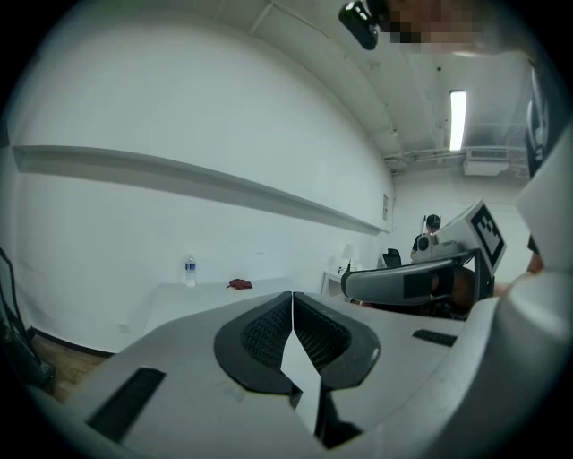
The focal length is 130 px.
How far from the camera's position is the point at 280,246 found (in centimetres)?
106.5

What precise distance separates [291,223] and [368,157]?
67.40 inches

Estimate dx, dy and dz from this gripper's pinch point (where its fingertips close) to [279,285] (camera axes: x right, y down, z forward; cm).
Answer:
(-6.2, 35.9, 82.9)

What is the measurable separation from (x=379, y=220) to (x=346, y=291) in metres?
2.490

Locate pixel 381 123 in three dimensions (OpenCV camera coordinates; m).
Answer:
(1.371, -1.533, 1.420)

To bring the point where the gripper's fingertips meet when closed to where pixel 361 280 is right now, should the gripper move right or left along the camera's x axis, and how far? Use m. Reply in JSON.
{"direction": "right", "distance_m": 0.056}

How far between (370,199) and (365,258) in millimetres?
1002

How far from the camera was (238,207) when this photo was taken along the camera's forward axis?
84.6 centimetres

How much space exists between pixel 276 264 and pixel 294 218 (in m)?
0.408

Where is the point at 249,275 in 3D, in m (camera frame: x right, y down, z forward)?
(-0.275, 0.340, 0.934)

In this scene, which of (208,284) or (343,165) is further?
(343,165)

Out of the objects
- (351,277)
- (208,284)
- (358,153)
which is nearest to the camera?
(351,277)

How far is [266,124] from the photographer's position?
2.479 ft

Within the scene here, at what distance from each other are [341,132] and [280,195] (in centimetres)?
110.4

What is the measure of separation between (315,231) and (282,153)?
757mm

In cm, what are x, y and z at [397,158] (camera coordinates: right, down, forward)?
(220.0, -140.7, 206.0)

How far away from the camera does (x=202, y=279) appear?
0.753 m

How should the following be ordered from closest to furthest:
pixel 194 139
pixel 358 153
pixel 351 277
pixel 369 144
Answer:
pixel 351 277 < pixel 194 139 < pixel 358 153 < pixel 369 144

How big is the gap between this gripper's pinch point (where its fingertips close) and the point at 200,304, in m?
0.703

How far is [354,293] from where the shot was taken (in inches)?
4.15

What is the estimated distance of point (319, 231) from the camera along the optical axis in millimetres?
1313

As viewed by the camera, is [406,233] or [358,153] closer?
[358,153]

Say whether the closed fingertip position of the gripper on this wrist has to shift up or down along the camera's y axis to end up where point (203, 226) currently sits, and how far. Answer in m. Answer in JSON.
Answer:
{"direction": "up", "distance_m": 0.069}

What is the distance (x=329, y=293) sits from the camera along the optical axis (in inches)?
58.04

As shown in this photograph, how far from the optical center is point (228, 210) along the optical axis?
81.0cm

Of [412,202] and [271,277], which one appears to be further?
[412,202]

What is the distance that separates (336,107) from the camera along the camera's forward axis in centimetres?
121.2
